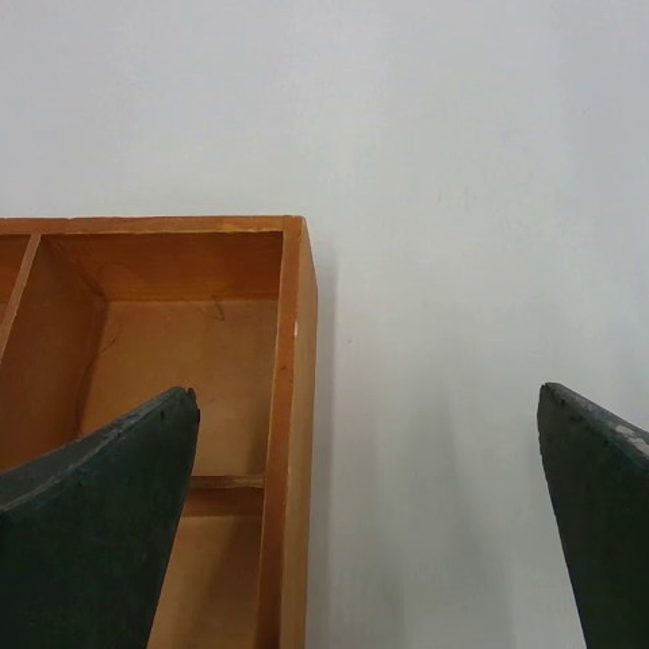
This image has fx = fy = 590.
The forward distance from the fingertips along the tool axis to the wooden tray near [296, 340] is 2.7 centimetres.
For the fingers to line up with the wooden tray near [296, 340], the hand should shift 2.1 centimetres to the left.
